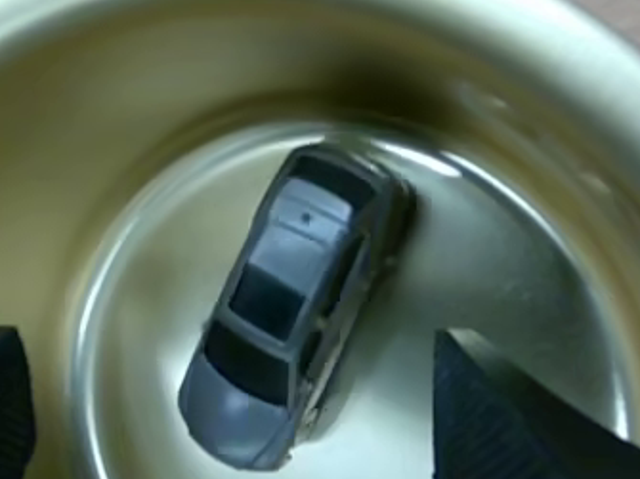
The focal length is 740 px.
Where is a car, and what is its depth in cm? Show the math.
Pixel: (333, 216)
Edge pixels: (216, 456), (365, 157)
Size in the image = sqrt((365 - 216)^2 + (456 - 157)^2) = 334 px
Physical size: about 6.0 cm
Distance from the camera = focal length * physical size / size in the image = 740 * 6.0 / 334 = 13.3 cm
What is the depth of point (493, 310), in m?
0.14
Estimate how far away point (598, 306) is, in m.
0.14
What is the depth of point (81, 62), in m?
0.12
